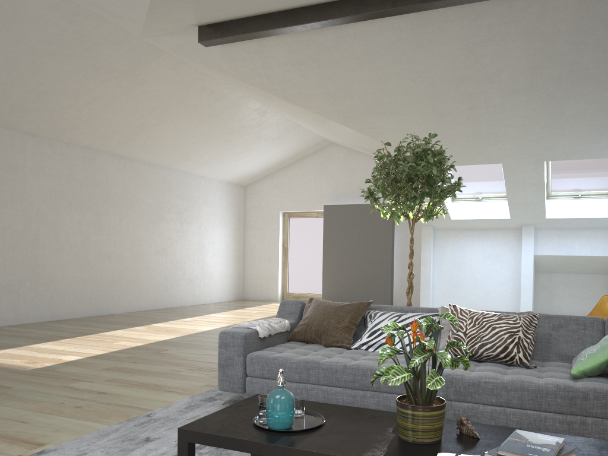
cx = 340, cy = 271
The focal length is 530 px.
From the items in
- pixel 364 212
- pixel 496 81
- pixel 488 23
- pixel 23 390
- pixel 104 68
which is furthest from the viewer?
pixel 364 212

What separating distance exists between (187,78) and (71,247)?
326 centimetres

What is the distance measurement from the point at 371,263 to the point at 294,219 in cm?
246

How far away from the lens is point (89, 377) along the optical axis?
4.35 metres

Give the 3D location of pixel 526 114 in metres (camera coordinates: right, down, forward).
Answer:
(2.35, -1.99, 6.66)

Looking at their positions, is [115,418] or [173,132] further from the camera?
[173,132]

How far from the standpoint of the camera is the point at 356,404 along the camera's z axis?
10.1 feet

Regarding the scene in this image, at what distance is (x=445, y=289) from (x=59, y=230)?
6794 mm

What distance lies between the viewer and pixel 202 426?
214cm

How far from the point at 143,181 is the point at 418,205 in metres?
7.19

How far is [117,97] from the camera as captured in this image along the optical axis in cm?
751

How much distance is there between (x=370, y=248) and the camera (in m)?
11.4

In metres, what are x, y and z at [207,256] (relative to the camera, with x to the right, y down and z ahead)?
(-2.93, -0.34, 11.62)

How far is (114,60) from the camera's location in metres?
6.71

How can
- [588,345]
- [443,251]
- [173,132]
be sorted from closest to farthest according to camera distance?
[588,345] → [173,132] → [443,251]

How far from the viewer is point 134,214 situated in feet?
31.5

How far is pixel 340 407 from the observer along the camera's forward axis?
2.44 m

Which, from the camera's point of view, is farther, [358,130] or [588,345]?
[358,130]

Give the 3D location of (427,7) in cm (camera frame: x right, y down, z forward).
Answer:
(85, -256, 511)

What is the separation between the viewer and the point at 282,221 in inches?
501

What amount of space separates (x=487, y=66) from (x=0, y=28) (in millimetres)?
5296

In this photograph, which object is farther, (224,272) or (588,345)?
(224,272)

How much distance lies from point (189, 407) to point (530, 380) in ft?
7.17
